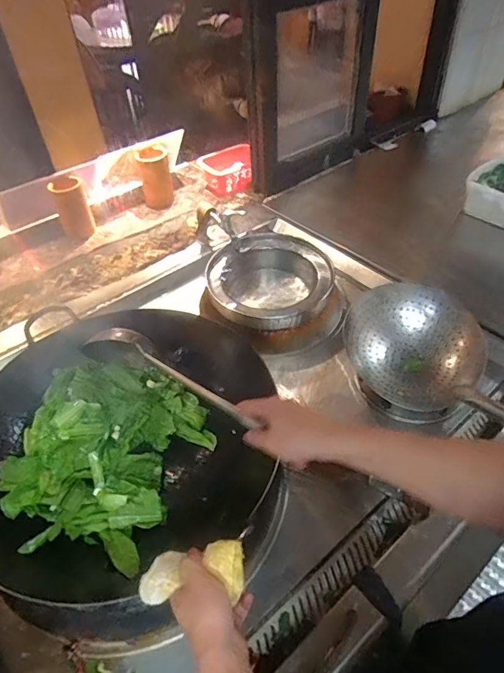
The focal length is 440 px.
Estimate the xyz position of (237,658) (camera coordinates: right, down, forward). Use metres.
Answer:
(-0.014, 0.292, 0.399)

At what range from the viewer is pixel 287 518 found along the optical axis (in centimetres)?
74.0

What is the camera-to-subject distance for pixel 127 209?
1.531 m

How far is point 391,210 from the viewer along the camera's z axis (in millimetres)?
1336

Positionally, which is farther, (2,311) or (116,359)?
(2,311)

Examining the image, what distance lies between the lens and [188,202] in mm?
1505

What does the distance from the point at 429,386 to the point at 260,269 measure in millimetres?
511

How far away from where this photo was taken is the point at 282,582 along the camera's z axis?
68.6 cm

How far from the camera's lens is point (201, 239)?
129.5 centimetres

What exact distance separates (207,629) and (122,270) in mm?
959

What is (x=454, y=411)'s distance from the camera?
0.872 m

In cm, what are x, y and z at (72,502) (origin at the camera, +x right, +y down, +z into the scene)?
(-27.6, 25.5, 67.7)

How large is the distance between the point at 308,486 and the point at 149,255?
78.3 cm

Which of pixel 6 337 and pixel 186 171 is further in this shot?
pixel 186 171

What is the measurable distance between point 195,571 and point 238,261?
82.0 centimetres

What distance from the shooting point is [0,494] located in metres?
0.657

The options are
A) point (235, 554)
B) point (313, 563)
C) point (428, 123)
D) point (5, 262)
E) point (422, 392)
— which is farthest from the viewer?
point (428, 123)

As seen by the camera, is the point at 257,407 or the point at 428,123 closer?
the point at 257,407

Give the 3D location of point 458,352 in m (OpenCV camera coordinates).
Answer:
(0.440, 0.033, 0.937)

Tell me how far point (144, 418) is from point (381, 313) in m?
0.568

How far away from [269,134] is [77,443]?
1103 mm

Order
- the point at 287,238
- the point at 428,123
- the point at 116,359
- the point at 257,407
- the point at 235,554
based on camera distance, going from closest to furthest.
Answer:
the point at 235,554 → the point at 257,407 → the point at 116,359 → the point at 287,238 → the point at 428,123

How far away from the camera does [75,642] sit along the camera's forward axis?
25.31 inches
